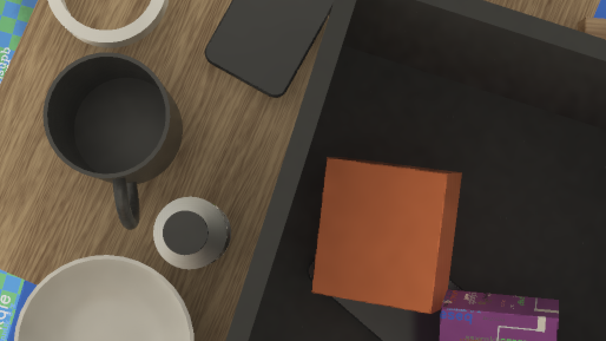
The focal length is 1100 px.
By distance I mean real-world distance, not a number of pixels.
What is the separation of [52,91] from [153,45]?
0.438 feet

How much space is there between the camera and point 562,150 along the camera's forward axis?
0.885 m

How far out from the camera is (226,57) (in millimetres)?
877

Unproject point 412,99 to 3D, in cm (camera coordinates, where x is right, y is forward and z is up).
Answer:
(8.8, 88.4, 5.7)

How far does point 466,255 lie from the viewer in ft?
2.880

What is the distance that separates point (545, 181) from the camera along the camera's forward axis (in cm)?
88.3

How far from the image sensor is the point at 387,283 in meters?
0.802

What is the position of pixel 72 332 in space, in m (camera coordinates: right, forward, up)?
(-0.182, 0.864, -0.127)

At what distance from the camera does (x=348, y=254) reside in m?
0.814

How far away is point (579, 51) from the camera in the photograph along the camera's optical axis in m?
0.670

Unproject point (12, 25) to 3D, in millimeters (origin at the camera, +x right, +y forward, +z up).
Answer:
(-404, 1529, 202)

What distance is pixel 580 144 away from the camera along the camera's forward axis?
88.6 centimetres

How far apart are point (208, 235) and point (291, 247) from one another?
138 millimetres

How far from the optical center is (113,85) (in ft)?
2.878
